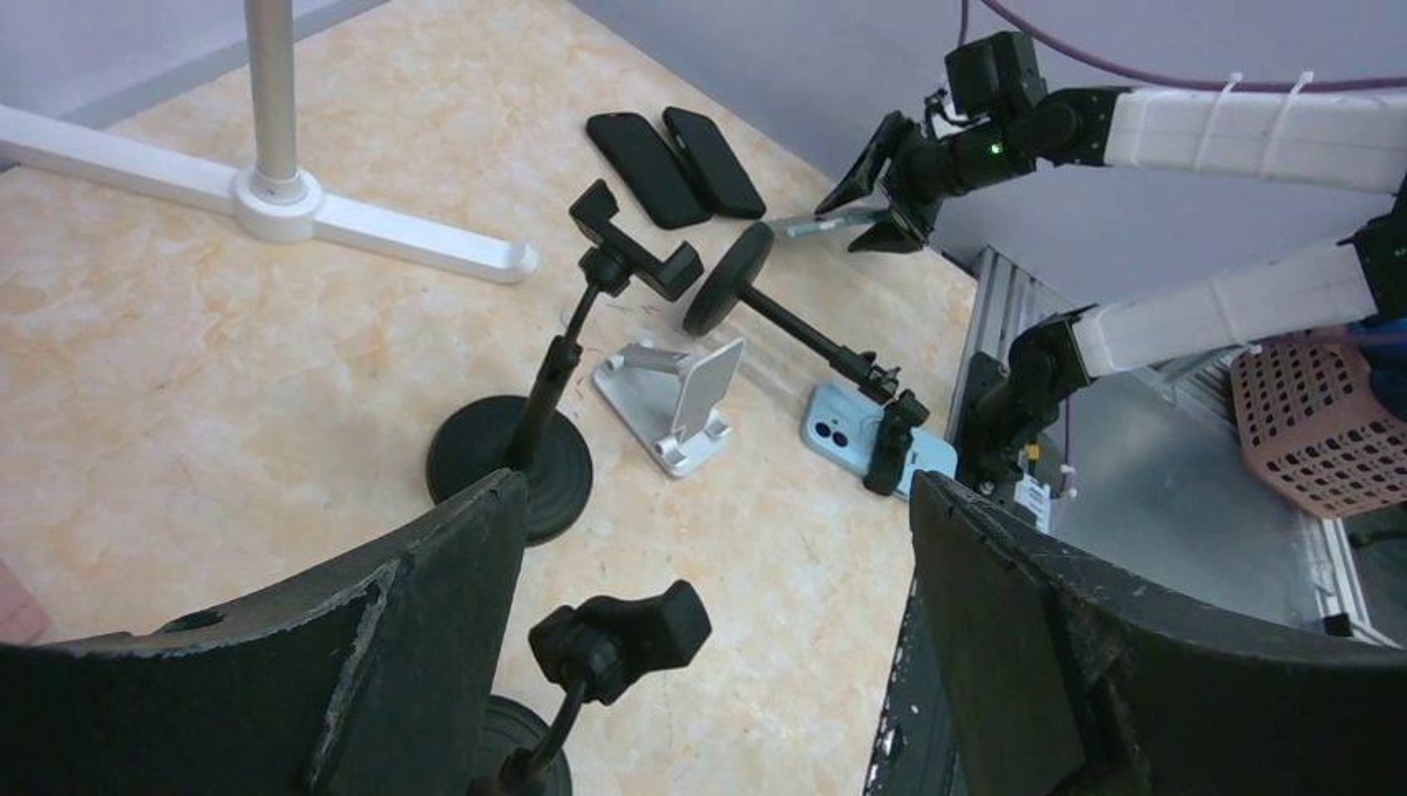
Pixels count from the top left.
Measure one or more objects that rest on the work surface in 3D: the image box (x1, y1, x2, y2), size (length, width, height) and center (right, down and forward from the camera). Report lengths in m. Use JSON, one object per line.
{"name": "white phone stand", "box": [592, 338, 745, 478], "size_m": [0.109, 0.065, 0.093], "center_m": [-0.018, -0.010, 0.544]}

